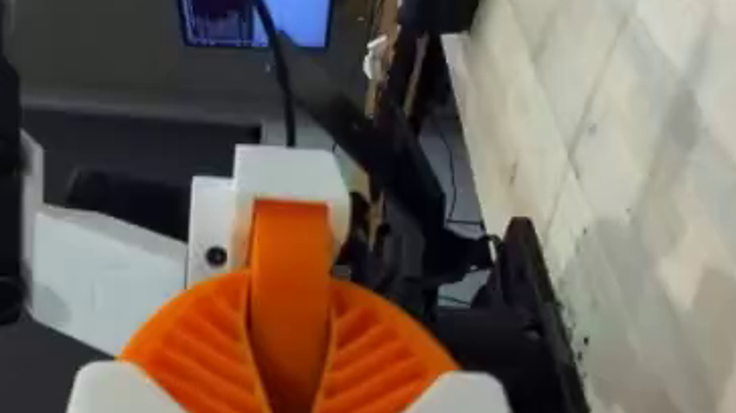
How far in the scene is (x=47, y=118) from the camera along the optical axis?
347.1cm

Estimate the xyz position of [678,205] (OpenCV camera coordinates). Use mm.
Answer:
(126, 0, 326)

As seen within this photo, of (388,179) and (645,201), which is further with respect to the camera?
(388,179)

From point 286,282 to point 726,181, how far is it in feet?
0.676

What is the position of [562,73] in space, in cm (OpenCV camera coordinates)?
(11.3, -7.8, 46.6)

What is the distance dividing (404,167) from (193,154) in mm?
2884

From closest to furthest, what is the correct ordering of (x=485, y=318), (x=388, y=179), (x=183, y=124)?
(x=485, y=318) → (x=388, y=179) → (x=183, y=124)

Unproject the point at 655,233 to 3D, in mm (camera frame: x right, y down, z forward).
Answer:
(123, 13, 340)

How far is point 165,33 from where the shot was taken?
10.657ft

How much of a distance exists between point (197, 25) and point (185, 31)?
0.034m

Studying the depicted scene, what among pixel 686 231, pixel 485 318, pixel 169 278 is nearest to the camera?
pixel 169 278

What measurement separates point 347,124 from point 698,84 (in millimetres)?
451

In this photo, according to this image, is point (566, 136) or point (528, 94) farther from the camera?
point (528, 94)

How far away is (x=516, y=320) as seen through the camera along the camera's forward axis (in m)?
0.433

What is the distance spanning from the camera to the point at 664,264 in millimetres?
331

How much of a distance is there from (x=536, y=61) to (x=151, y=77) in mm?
3110

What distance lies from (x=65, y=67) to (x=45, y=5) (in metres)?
0.301

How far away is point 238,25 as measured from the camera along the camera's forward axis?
1.617m

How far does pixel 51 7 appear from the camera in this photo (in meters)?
3.133

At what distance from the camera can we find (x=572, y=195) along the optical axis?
433mm

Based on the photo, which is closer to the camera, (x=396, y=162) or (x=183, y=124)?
(x=396, y=162)

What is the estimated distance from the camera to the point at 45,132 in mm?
3406

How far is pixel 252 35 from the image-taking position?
1.647 metres
